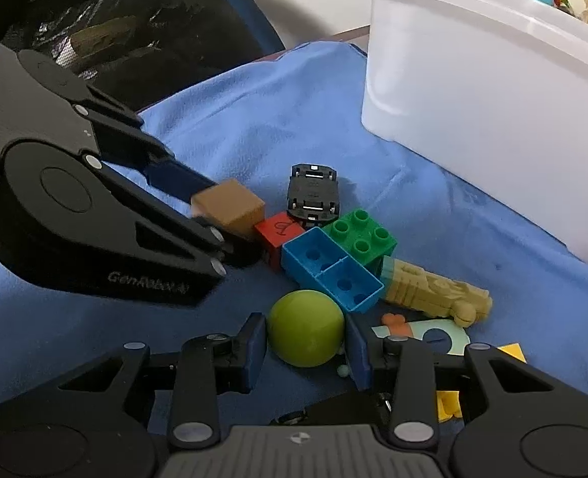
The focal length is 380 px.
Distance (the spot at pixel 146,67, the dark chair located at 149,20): 16cm
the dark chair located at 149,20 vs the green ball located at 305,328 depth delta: 48cm
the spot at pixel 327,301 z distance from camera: 14cm
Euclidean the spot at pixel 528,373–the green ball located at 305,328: 8cm
